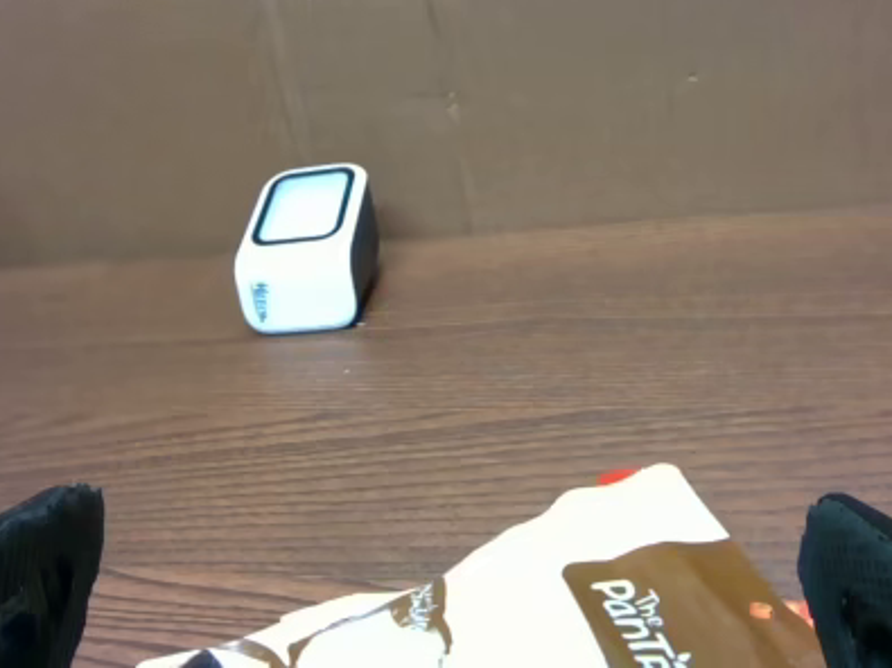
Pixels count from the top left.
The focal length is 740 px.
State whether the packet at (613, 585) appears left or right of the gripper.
right

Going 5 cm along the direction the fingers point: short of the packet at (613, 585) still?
yes

